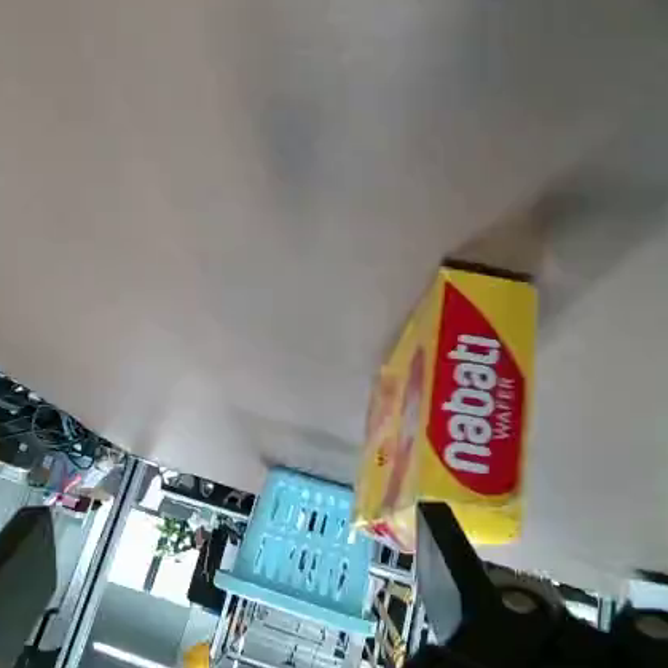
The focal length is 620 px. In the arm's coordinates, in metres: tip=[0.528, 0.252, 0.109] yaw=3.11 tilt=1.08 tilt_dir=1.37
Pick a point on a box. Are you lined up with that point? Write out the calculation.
Box: pixel (451, 392)
Spot straight below the gripper: (347, 161)
Offset right in the image ≈ 0.054 m
Offset up in the image ≈ -0.044 m
Image right, in the arm's axes = (cos(yaw), sin(yaw)) = (cos(3.11), sin(3.11)) = (-1.000, 0.032)
Image up, in the arm's axes = (-sin(yaw), cos(yaw)) = (-0.032, -1.000)
Move = offset right · image right + offset up · image up = 0.054 · (-1.000, 0.032) + (-0.044) · (-0.032, -1.000) = (-0.053, 0.046) m
Target = tip + move = (0.528, 0.252) + (-0.053, 0.046) = (0.475, 0.298) m
Distance to move = √((-0.053)² + 0.046²) = 0.070 m
Lined up (within 0.02 m)? 0.070 ≥ 0.02, so no
